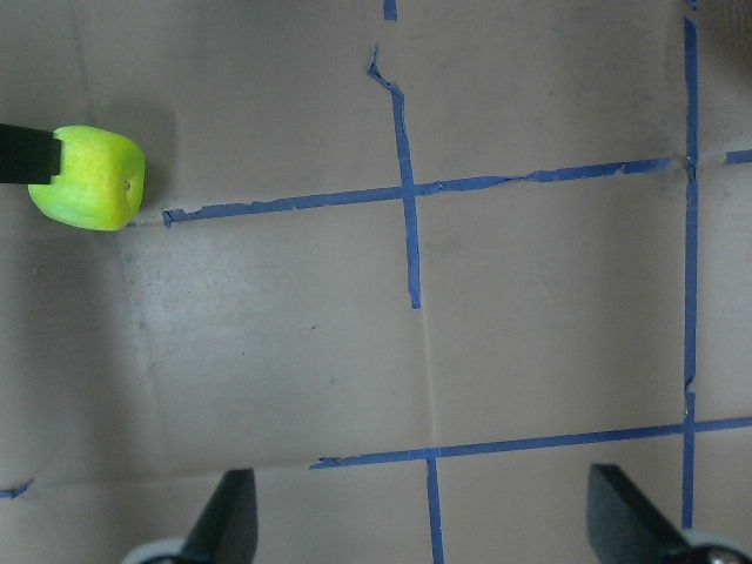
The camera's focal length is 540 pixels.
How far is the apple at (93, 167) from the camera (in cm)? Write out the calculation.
True size ~ 7.4 cm
Endpoints: (74, 226), (106, 131)
Size in the image = sqrt((106 - 74)**2 + (226 - 131)**2) = 100 px
Distance from the camera = focal length * true size / size in the image = 540 * 7.4 / 100 = 40.0 cm
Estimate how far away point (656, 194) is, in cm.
45.6
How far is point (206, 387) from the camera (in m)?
0.489
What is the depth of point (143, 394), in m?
0.490
